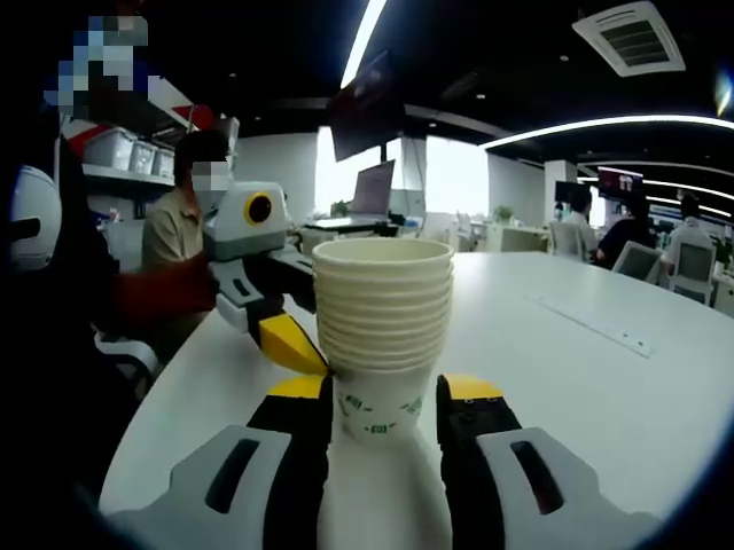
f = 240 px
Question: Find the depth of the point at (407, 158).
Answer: 4.94 metres.

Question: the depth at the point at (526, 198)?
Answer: 5.74 metres.

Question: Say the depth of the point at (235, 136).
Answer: 2.65 metres.

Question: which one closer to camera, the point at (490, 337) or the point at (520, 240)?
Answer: The point at (490, 337).

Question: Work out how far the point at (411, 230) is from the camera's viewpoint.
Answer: 2.52 metres.

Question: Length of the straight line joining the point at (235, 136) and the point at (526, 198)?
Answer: 6.88 metres.

